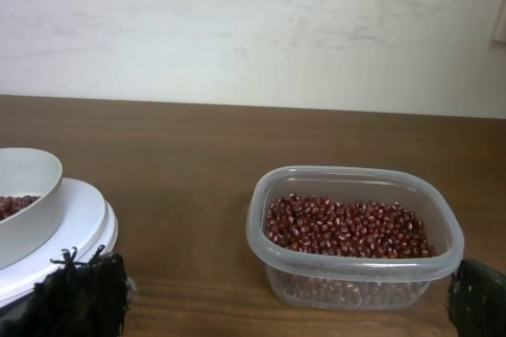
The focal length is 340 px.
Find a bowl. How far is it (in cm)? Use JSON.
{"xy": [320, 281], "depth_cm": 23.9}
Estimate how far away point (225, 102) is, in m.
0.620
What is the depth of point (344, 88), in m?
0.603
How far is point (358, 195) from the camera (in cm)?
31.8
